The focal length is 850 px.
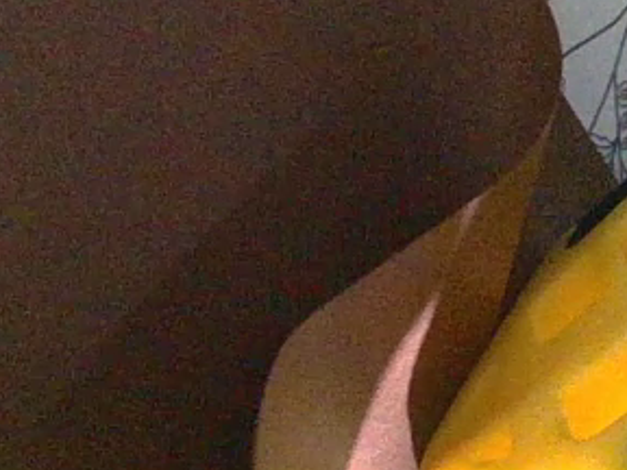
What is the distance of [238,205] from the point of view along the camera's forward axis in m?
0.093

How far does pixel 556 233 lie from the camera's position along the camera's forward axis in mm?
116

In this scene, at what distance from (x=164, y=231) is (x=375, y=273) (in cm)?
2.5

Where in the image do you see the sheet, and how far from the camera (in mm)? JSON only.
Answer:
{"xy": [5, 99], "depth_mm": 81}

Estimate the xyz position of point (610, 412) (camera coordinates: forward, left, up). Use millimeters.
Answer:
(79, -27, -16)

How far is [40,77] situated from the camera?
83 mm

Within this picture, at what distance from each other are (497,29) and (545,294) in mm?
35

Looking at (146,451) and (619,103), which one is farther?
(619,103)

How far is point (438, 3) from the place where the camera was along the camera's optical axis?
107 millimetres

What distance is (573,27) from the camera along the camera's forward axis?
0.118 meters

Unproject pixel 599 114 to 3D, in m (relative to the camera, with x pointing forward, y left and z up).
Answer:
(0.120, -0.040, 0.017)

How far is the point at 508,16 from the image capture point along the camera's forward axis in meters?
0.112

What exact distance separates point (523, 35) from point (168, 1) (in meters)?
0.049

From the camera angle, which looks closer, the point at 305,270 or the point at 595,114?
the point at 305,270

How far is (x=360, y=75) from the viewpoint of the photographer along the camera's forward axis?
0.101 m

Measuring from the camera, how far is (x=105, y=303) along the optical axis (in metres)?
0.085

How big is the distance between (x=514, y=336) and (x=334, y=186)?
29 mm
